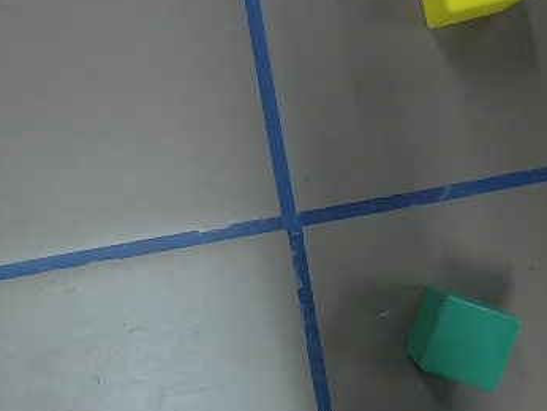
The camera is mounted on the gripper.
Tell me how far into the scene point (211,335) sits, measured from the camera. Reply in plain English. Point (211,335) lies at roughly 49 cm from the camera.
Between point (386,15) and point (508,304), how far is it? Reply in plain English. The real-world distance between point (508,304) and point (386,15) is approximately 21 cm.
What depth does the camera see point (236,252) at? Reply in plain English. Looking through the camera, point (236,252) is about 49 cm away.
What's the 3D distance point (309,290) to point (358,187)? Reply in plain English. The Euclidean distance from point (309,290) to point (358,187) measures 8 cm.
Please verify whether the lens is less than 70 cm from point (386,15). yes
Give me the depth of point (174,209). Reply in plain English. The distance between the lens and point (174,209) is 49 cm.
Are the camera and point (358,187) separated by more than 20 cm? yes
